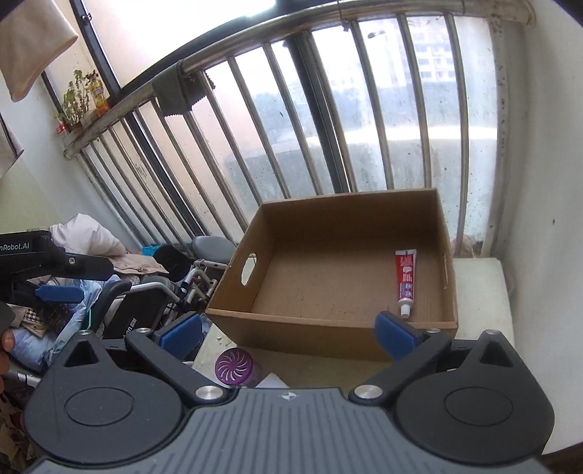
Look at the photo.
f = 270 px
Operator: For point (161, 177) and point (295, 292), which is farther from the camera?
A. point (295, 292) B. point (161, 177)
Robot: B
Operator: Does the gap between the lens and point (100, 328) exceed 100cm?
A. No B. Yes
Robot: A
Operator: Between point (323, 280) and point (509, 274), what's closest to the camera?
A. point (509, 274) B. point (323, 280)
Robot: B
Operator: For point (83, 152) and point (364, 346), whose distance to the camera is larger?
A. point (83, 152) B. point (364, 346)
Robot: A
